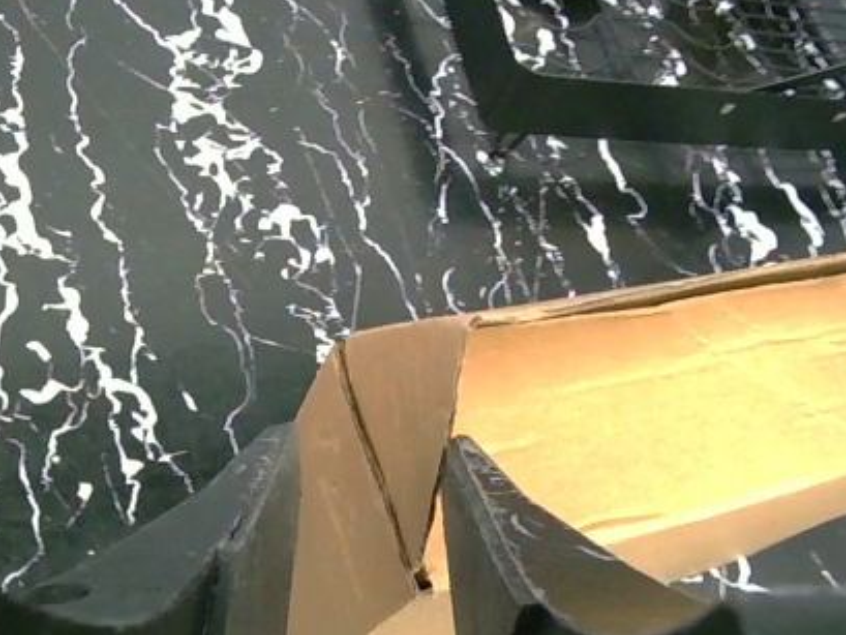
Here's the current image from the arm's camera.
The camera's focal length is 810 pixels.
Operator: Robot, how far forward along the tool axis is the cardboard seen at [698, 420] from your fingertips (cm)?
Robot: About 3.7cm.
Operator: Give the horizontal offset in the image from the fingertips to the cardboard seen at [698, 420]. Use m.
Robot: 0.081m to the right.
